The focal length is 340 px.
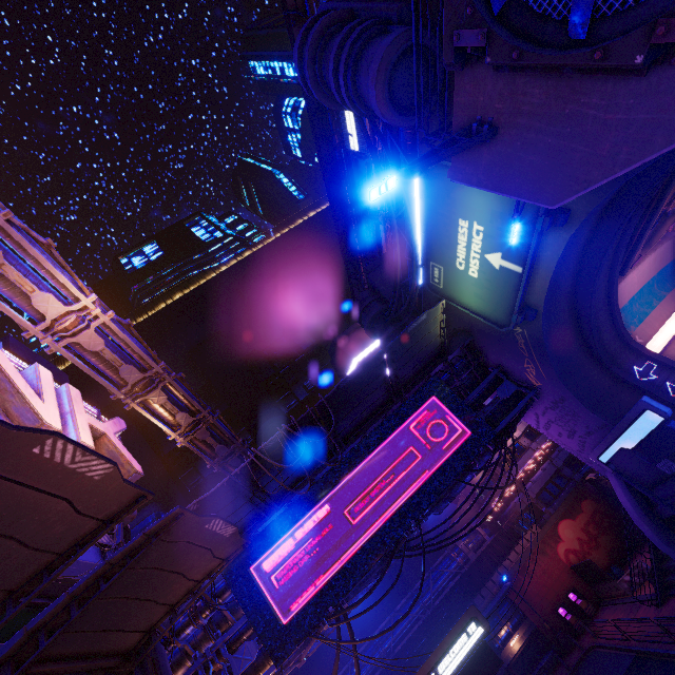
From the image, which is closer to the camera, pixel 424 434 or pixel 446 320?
pixel 424 434

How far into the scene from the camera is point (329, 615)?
49.6 feet

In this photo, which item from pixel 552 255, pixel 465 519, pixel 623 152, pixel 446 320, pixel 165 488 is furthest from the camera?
pixel 165 488

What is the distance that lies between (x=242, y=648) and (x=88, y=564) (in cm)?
797

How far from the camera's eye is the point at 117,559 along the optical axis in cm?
732

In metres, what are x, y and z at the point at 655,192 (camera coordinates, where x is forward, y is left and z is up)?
(13.59, -12.80, 5.84)

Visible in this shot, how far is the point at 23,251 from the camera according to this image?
41.2 ft

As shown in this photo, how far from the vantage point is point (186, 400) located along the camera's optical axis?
20781 mm

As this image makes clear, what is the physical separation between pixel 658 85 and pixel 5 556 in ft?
41.1

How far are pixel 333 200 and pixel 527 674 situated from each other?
53.2 metres

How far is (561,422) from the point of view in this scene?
1886cm

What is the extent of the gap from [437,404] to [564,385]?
6.31 metres

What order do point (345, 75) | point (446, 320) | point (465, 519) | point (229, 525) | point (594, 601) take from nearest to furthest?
1. point (229, 525)
2. point (345, 75)
3. point (446, 320)
4. point (594, 601)
5. point (465, 519)

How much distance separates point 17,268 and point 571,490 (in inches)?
1808

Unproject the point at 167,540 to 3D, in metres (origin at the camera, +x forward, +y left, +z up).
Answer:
(8.06, 4.07, -4.85)

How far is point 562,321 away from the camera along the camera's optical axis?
16.7m

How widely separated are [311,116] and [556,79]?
134 feet

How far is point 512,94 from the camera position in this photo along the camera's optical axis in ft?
21.2

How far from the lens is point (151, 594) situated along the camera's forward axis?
8773mm

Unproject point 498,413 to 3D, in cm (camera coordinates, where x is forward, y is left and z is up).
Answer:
(1873, -893, -424)

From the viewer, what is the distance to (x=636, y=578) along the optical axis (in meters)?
24.3

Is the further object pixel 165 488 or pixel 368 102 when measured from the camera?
pixel 165 488
